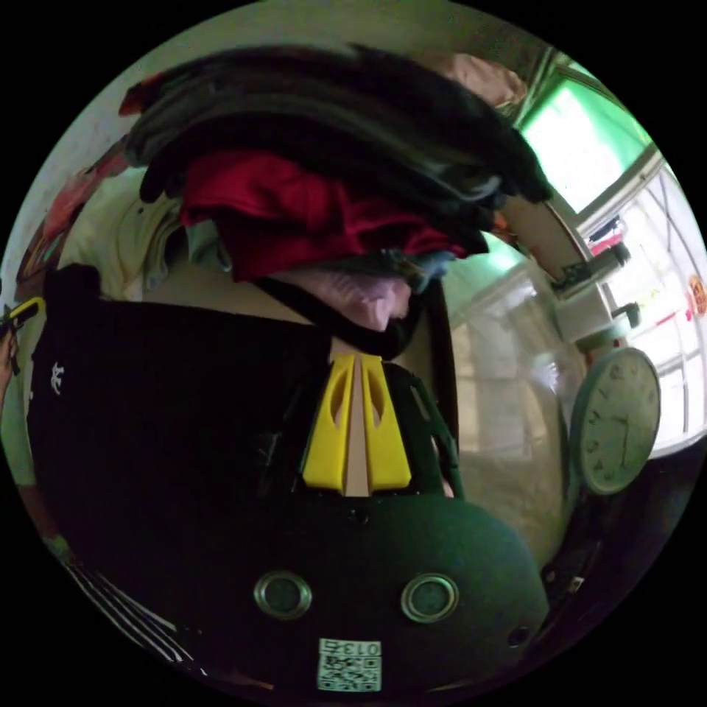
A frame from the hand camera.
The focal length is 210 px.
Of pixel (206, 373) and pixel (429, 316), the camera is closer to pixel (206, 373).
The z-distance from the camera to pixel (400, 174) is 11cm.
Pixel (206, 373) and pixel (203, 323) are 7cm apart.
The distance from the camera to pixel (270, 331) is 25cm.
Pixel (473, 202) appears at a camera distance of 14cm.
